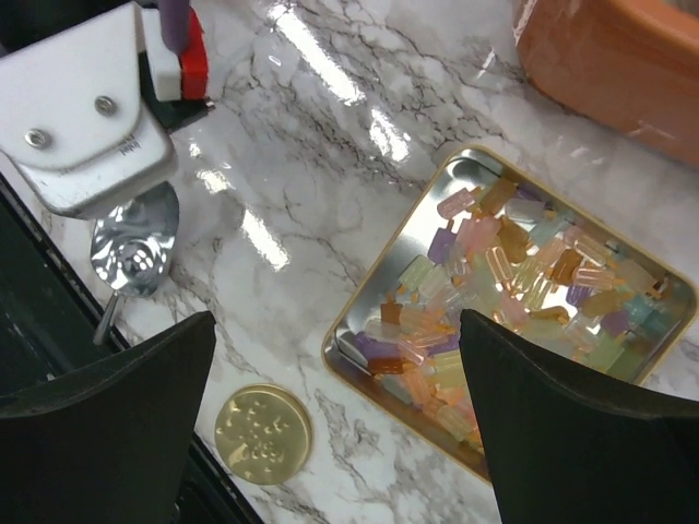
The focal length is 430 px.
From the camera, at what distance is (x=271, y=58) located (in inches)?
13.41

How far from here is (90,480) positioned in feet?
0.258

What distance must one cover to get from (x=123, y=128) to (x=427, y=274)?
0.802 feet

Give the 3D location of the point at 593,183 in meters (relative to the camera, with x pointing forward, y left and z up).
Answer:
(0.313, -0.177, 0.059)

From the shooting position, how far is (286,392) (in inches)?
14.19

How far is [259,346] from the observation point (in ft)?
1.186

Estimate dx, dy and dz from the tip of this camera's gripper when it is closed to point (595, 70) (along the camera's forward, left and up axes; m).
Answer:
(0.070, -0.132, 0.120)

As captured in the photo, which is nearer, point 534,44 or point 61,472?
point 61,472

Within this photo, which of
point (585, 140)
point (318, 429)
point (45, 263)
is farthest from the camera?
point (45, 263)

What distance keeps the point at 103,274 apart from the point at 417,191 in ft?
0.889

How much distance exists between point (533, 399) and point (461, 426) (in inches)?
10.17

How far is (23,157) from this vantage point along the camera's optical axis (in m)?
0.115

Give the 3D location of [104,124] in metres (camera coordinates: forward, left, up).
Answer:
(0.120, 0.070, 0.039)

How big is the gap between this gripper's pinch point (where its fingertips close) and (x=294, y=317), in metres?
0.211

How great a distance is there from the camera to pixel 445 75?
322 millimetres

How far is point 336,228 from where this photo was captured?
13.54 inches

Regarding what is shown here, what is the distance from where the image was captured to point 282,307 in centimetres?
35.6

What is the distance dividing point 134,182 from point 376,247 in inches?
8.99

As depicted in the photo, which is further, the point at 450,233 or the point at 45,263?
the point at 45,263

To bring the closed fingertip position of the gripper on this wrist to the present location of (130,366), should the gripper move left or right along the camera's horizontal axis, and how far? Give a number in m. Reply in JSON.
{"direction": "left", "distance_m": 0.044}

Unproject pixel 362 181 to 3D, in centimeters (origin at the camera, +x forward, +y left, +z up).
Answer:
(33.8, -0.8, 6.5)

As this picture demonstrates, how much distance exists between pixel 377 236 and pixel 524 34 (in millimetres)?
168

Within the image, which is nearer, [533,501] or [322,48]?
[533,501]

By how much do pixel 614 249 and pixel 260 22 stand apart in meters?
0.320

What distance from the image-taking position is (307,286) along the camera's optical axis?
35.1cm

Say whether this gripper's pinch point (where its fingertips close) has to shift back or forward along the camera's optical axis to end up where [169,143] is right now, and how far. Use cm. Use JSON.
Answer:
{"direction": "back", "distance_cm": 2.0}

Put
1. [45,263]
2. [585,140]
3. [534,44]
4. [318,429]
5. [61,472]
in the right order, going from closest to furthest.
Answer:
1. [61,472]
2. [534,44]
3. [585,140]
4. [318,429]
5. [45,263]
